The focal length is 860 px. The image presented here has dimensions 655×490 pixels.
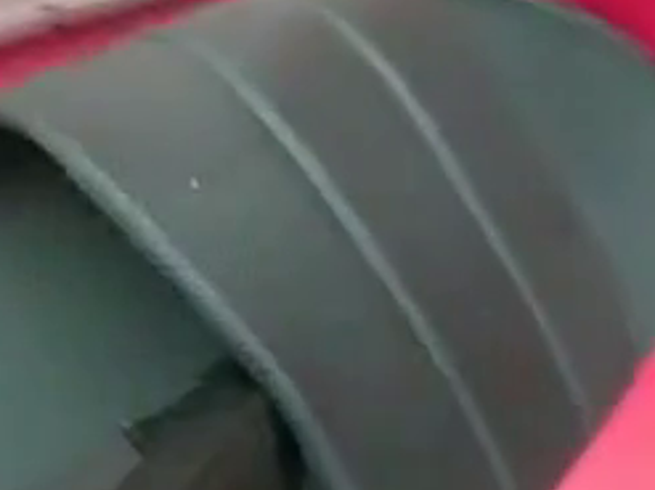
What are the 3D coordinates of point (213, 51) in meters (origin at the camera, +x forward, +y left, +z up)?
(0.103, 0.013, 0.023)

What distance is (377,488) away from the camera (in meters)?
0.10

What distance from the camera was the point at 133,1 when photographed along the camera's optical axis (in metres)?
0.14

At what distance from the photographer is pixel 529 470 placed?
0.11 meters

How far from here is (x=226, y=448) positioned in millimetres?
74

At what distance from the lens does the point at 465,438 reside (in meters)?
0.11

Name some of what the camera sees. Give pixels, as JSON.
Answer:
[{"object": "ribbed strap", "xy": [351, 231]}]

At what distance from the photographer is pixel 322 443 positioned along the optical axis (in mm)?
93

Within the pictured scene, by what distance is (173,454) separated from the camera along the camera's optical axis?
0.235ft

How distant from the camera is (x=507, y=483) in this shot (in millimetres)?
110
